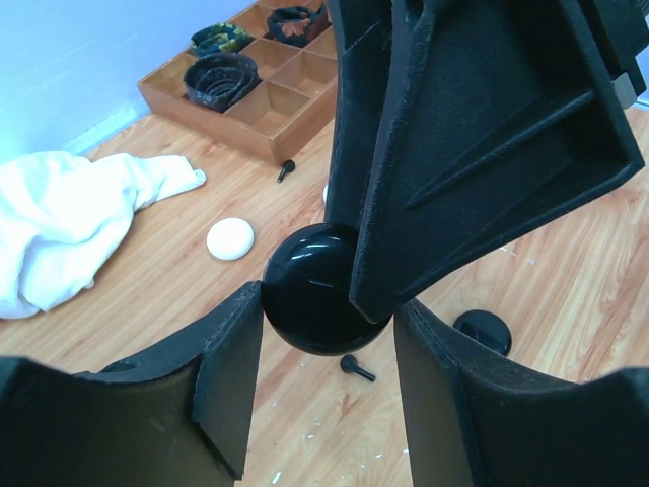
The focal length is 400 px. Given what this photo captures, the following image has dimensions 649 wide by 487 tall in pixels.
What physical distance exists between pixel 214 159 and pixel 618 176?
1.605 ft

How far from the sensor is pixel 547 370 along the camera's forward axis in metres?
0.323

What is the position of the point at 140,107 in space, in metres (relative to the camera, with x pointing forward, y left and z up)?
(0.614, 0.298, 0.219)

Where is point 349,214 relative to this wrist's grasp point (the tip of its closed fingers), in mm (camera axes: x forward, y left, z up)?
(12, -8, 32)

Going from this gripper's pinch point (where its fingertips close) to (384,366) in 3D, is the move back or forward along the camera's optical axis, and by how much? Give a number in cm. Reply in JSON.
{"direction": "forward", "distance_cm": 19.0}

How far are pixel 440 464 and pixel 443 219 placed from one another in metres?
0.058

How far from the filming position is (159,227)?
1.507ft

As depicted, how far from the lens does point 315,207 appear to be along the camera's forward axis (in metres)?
0.452

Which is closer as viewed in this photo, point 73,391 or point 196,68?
point 73,391

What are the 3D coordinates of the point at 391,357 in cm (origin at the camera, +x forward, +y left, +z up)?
(34.3, -5.3, -9.6)

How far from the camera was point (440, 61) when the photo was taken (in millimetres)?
89

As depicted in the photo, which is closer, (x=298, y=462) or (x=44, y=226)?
(x=298, y=462)

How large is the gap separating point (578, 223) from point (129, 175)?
497 millimetres

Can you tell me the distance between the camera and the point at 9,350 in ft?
1.265

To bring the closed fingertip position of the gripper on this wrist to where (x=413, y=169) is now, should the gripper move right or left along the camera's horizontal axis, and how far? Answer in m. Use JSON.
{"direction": "right", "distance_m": 0.021}

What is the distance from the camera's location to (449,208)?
0.341ft

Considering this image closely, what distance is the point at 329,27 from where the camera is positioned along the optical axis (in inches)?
23.21

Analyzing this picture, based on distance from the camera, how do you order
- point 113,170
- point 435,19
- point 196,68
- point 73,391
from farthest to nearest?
point 196,68
point 113,170
point 435,19
point 73,391

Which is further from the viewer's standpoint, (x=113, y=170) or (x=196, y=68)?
(x=196, y=68)

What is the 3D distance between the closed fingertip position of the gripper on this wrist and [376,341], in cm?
21.8

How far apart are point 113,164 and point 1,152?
0.603ft

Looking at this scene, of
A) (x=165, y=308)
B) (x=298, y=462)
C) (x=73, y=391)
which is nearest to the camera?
(x=73, y=391)

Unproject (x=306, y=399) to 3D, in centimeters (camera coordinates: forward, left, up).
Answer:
(33.0, 2.0, -12.7)

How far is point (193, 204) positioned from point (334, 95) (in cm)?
22.9

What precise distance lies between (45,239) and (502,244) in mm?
434

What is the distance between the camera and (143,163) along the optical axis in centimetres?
48.0

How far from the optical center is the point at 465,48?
8.9 centimetres
